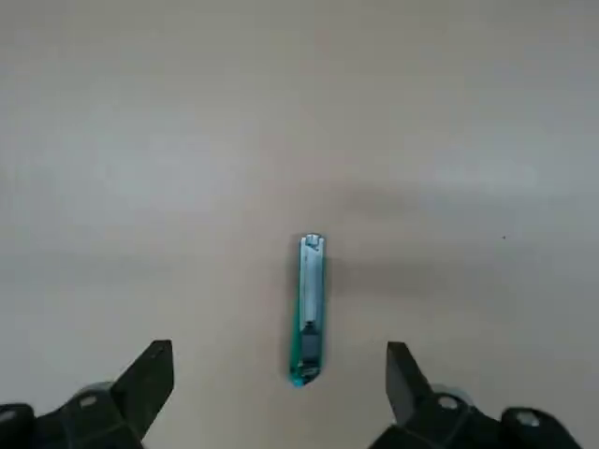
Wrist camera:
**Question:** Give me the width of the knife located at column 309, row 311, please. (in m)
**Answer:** About 0.033 metres

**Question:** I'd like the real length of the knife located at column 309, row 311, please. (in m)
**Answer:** About 0.166 metres

